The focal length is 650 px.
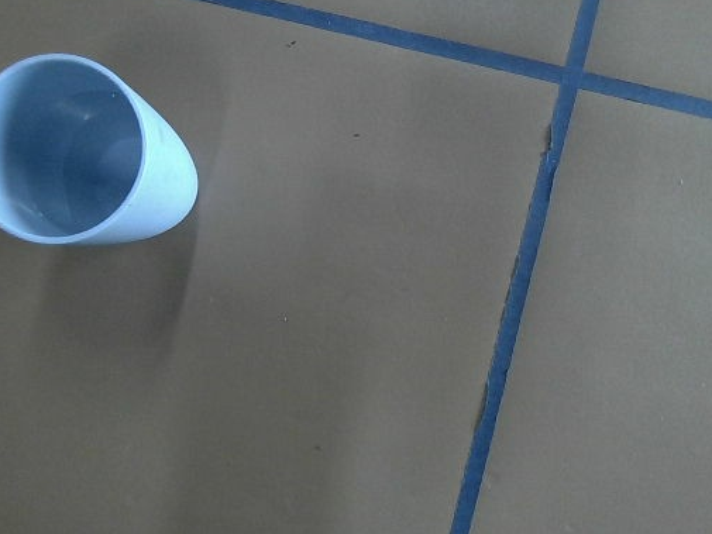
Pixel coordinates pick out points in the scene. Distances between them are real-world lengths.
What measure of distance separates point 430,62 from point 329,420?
0.208 m

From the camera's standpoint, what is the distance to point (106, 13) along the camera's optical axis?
37.9cm

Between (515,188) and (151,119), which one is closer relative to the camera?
(151,119)

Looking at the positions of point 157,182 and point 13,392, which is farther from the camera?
point 13,392

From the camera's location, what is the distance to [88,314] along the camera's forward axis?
0.375 meters

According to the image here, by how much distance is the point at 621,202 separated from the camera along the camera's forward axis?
1.160ft

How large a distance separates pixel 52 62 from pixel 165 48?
0.109 meters

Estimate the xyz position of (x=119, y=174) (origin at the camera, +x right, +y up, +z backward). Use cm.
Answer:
(-13.0, 5.1, -36.4)

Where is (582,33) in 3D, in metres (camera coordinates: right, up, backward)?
(0.127, 0.131, -0.358)

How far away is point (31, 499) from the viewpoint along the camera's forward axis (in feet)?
1.226

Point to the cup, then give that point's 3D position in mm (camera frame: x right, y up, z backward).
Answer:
[76, 151], at (-146, 61, -346)

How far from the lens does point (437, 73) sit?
0.363 metres

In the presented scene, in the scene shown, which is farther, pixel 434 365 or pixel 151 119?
pixel 434 365

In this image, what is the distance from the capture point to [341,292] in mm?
364

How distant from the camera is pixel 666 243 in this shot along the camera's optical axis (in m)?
0.351

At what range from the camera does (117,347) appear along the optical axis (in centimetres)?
37.3

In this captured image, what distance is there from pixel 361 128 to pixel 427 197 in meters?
0.054

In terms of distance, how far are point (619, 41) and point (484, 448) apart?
238 mm
